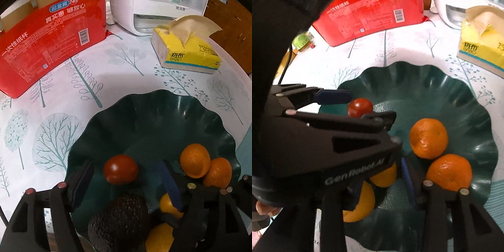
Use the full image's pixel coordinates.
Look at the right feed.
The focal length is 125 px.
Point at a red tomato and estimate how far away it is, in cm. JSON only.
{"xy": [360, 107], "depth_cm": 14.5}
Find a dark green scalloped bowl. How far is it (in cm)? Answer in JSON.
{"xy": [423, 84], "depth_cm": 15.3}
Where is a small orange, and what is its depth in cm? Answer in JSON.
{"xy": [384, 176], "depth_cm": 11.0}
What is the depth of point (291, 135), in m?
0.040
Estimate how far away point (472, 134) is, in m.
0.114
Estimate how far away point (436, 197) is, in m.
0.062
